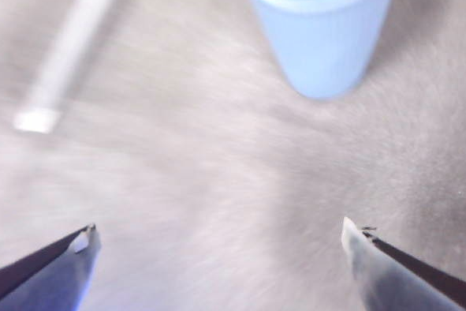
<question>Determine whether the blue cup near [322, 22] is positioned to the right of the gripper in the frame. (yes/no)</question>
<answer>yes</answer>
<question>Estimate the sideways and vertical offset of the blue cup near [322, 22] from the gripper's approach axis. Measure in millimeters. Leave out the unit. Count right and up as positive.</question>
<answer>(46, 74)</answer>
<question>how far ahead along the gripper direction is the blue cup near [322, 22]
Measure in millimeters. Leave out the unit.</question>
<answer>64</answer>
